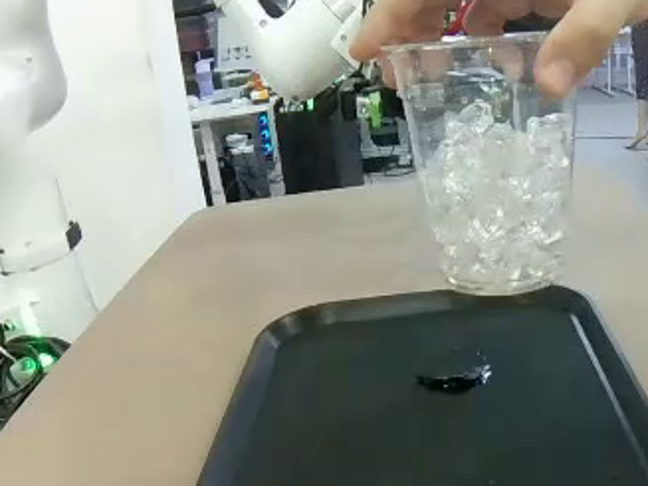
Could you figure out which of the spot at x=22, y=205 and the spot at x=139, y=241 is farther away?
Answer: spot at x=139, y=241
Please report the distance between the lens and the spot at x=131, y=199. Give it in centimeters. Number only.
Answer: 192.5
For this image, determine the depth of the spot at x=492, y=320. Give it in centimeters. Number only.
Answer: 54.5
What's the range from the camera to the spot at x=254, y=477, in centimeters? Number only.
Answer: 40.7
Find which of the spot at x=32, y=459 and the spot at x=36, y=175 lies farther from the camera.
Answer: spot at x=36, y=175
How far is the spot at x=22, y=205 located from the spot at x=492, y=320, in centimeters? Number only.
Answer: 57.9
